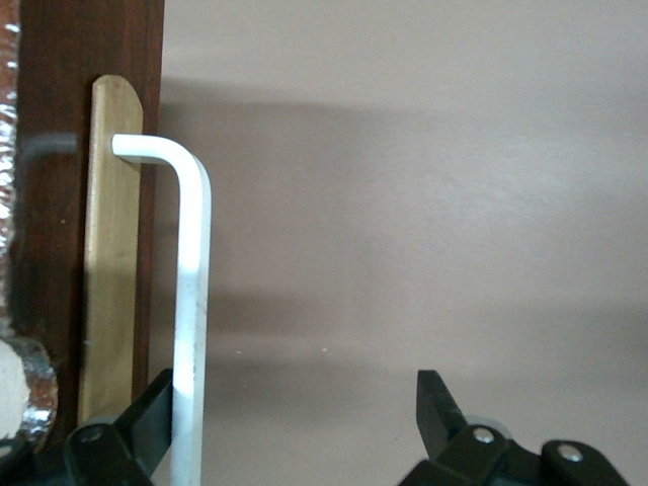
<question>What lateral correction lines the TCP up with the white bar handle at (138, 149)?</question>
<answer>Left: 5.4 centimetres</answer>
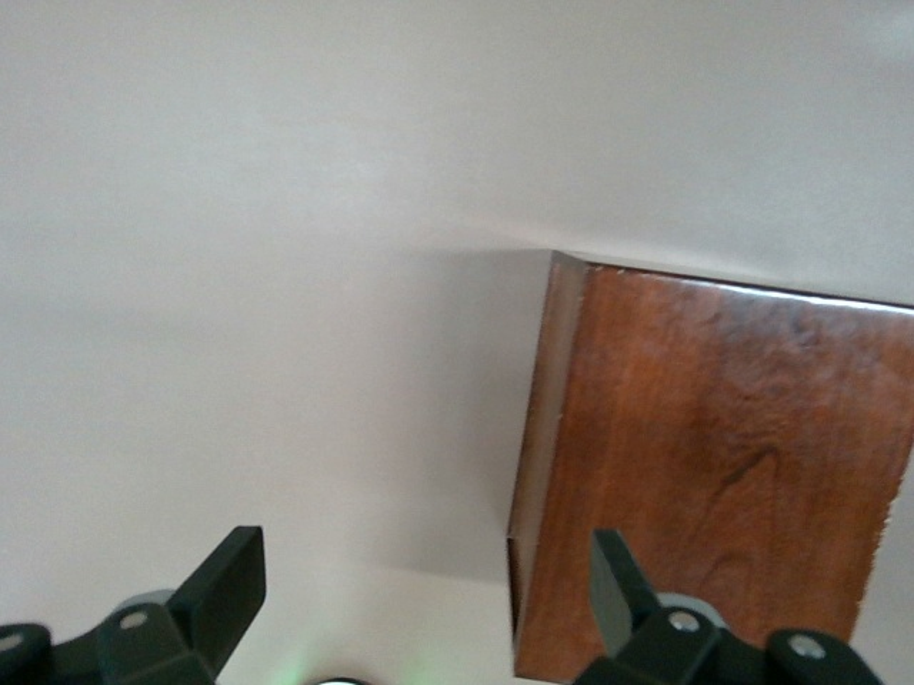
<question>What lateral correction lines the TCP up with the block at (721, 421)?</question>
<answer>Right: 20.1 centimetres</answer>
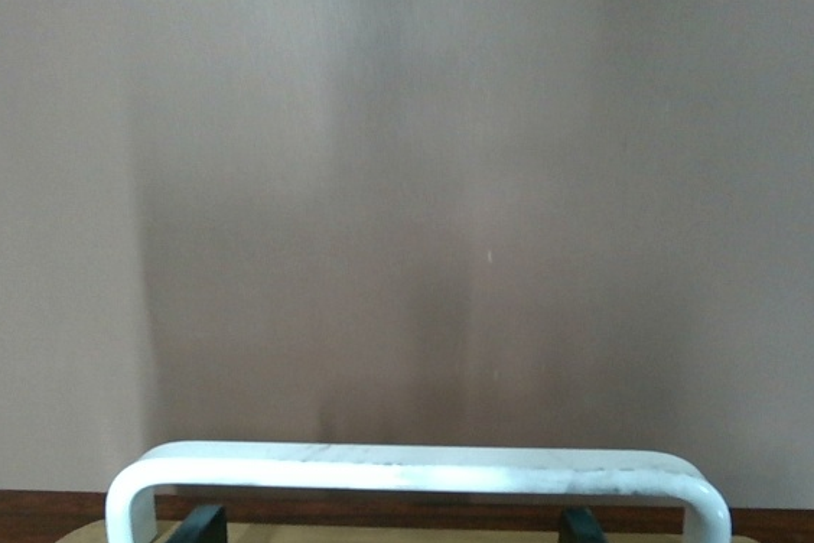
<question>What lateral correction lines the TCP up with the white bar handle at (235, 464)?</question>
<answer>Left: 4.3 centimetres</answer>
